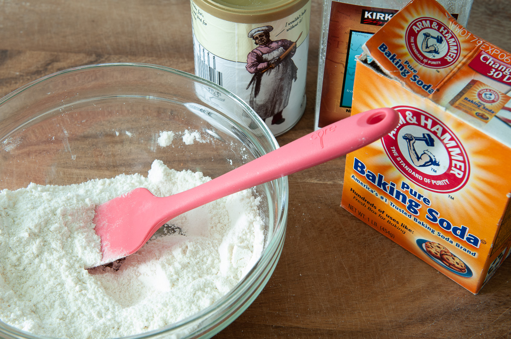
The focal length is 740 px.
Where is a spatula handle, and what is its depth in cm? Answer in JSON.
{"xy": [296, 155], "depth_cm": 41.2}
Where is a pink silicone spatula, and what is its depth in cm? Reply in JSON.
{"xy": [281, 162], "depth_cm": 41.8}
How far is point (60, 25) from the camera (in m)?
0.62
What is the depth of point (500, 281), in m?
0.47
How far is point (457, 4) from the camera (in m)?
0.46
